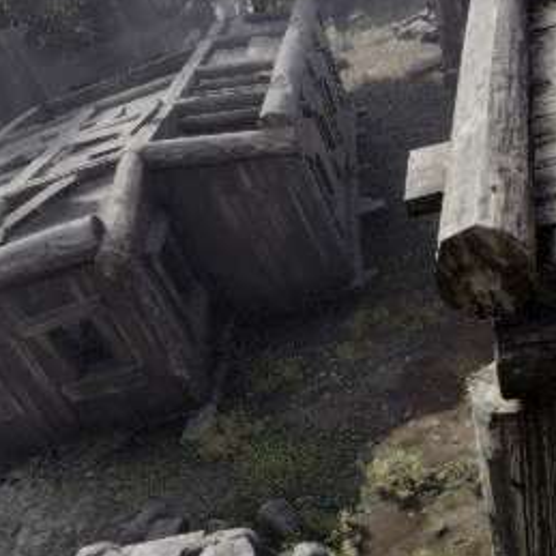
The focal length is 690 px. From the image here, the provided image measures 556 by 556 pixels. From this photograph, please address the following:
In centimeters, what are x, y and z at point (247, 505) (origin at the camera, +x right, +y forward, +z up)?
(-34, 812, -280)

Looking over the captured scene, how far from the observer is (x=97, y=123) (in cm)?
1400

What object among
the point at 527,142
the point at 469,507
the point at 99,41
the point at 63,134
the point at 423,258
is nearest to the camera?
the point at 527,142

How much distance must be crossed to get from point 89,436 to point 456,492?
5948mm

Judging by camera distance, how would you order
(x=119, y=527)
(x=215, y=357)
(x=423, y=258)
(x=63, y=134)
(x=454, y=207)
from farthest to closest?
1. (x=63, y=134)
2. (x=423, y=258)
3. (x=215, y=357)
4. (x=119, y=527)
5. (x=454, y=207)

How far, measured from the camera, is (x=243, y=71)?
14.8 meters

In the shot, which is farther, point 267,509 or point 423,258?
point 423,258

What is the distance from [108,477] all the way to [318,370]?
338 centimetres

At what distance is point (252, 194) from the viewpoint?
11226mm

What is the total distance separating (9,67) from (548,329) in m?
34.8

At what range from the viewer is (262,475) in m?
8.42

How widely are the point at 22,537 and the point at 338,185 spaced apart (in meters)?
8.26

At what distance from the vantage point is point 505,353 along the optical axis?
9.33 feet

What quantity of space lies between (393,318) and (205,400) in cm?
314

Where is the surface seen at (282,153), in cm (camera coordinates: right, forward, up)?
(14, 1081, 176)

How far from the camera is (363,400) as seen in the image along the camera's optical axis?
9.32 meters

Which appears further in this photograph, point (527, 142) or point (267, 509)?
point (267, 509)

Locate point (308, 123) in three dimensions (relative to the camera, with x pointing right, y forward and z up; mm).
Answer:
(617, 12641, 2572)

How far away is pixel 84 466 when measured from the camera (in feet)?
33.3

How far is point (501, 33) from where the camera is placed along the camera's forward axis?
381 centimetres

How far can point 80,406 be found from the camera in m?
10.5

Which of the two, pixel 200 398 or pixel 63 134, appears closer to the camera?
pixel 200 398

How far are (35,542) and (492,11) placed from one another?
27.3 ft
